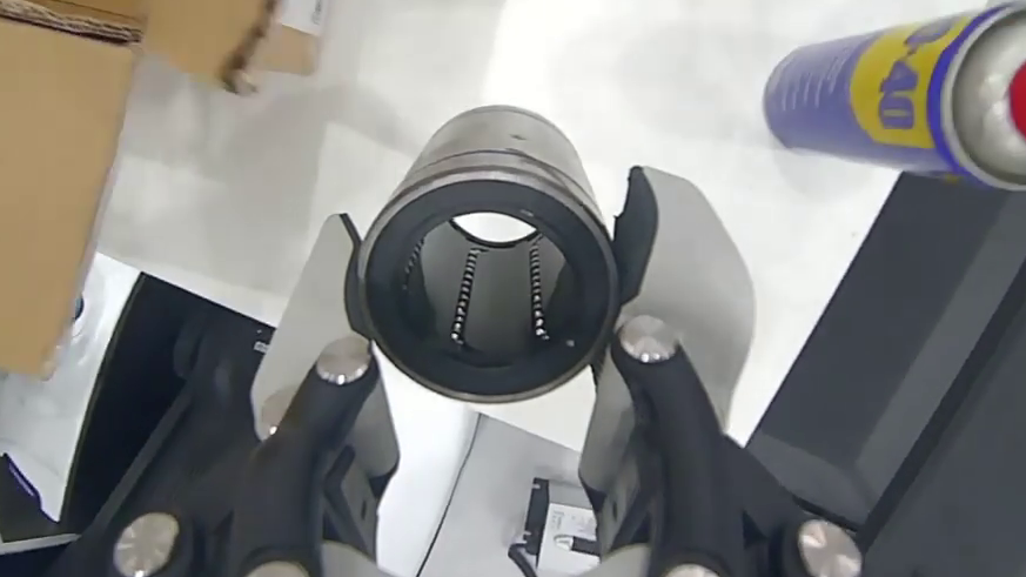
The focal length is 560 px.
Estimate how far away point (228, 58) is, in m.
0.20
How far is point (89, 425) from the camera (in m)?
0.67
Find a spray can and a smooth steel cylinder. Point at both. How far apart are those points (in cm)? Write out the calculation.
Spray can: pixel (1010, 98), depth ≈ 17.1 cm
Smooth steel cylinder: pixel (487, 266), depth ≈ 13.6 cm
Difference in the image plane ≈ 17.6 cm
Depth difference = 17.1 − 13.6 = 3.5 cm
Straight-line distance = √(difference in the image plane² + depth difference²) = √(17.6² + 3.5²) = 17.9 cm
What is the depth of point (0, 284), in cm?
19.6
